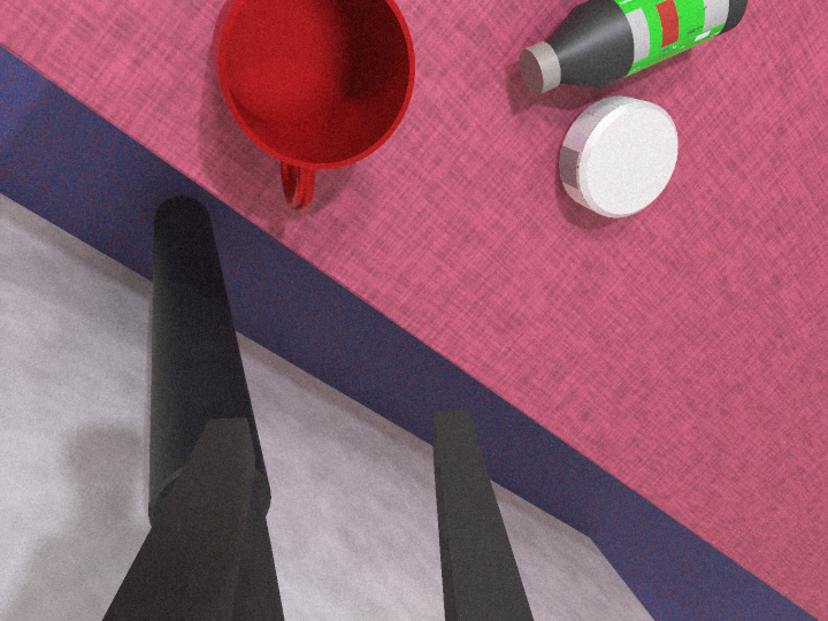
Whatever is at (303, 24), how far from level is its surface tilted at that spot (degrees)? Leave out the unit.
0

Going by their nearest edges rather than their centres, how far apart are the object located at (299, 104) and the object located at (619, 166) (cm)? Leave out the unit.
15.9

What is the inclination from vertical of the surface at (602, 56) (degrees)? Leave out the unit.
64

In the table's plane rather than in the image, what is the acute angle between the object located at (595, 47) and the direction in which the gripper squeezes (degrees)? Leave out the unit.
18

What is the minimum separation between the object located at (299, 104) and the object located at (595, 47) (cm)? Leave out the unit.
10.0

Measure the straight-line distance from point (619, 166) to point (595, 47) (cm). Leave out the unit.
9.3

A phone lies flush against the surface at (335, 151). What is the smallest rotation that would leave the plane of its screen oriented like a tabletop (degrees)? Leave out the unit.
89

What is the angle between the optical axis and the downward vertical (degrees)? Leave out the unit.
33

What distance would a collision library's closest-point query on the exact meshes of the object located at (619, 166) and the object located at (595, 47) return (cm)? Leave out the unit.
1.8

